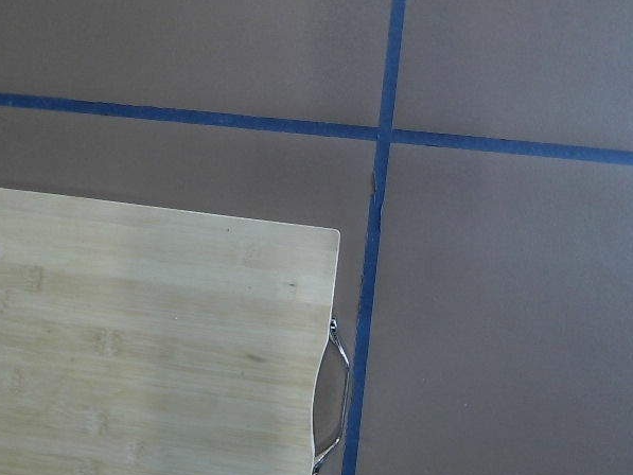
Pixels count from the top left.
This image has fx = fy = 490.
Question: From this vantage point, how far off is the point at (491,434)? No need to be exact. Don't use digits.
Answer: thirty-six centimetres

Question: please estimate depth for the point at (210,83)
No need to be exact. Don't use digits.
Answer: thirty-eight centimetres

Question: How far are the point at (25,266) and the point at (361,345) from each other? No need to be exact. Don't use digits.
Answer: twenty-six centimetres

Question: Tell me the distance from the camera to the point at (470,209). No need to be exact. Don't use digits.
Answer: thirty-seven centimetres

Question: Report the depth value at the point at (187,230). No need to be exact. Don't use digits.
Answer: thirty-six centimetres

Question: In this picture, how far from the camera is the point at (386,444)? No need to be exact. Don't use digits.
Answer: thirty-six centimetres

